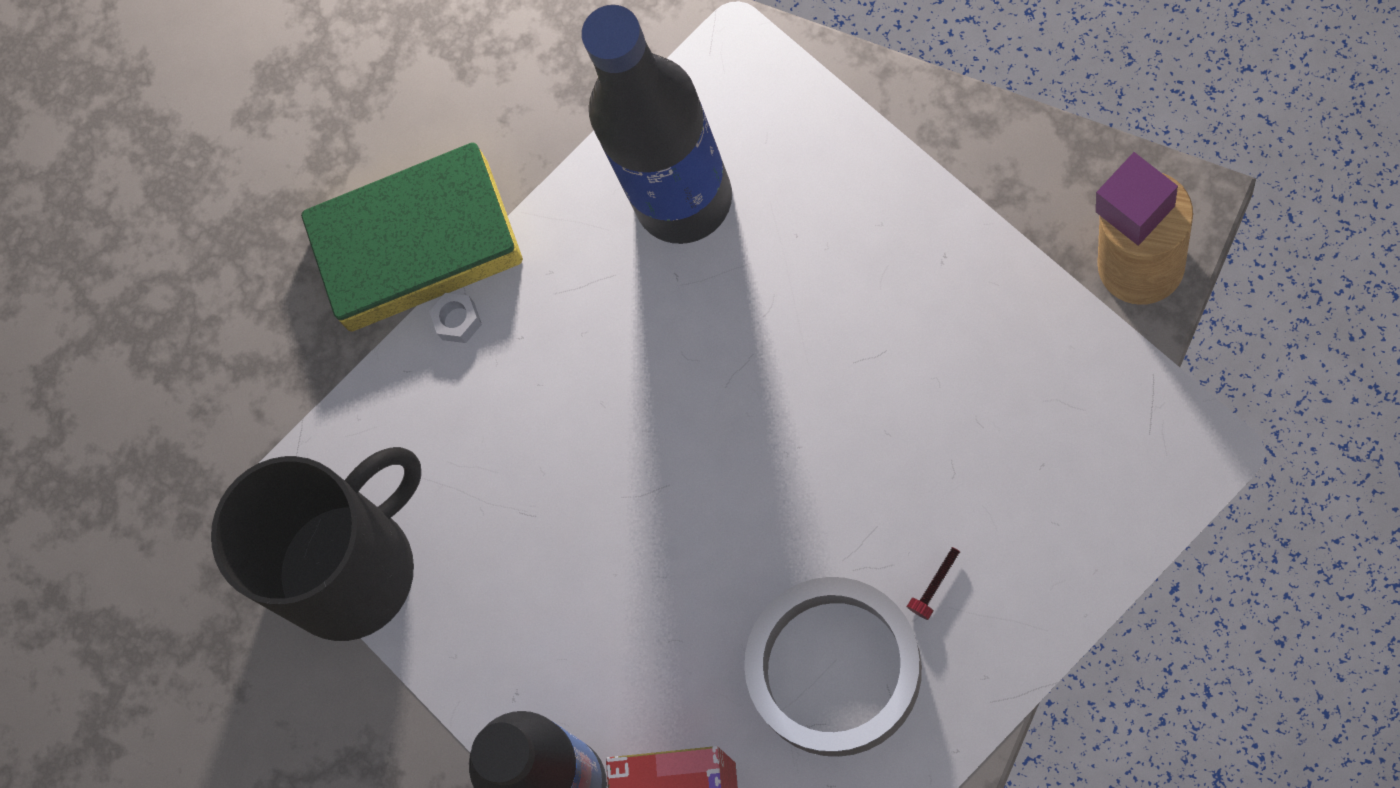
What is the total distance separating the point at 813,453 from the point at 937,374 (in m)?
0.085

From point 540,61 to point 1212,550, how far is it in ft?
3.333

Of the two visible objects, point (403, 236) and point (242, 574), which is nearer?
point (242, 574)

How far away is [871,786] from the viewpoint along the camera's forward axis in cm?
125.1

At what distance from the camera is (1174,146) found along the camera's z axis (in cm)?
227.5

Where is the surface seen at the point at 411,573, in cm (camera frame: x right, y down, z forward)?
(-16.8, 10.4, 132.1)

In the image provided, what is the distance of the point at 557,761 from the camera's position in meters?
1.170

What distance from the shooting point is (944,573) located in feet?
4.165

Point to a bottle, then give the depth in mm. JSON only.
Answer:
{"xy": [532, 755], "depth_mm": 1147}

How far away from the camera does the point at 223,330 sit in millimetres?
1387

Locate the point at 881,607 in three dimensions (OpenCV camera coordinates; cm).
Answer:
(10.0, 11.8, 125.3)

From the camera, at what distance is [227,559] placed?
1239 mm

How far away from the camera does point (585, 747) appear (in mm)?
1243

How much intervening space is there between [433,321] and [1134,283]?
0.410m

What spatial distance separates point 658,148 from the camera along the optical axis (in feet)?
4.009

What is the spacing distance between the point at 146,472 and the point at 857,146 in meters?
0.470

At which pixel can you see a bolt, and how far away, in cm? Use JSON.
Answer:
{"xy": [932, 588], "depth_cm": 126.7}
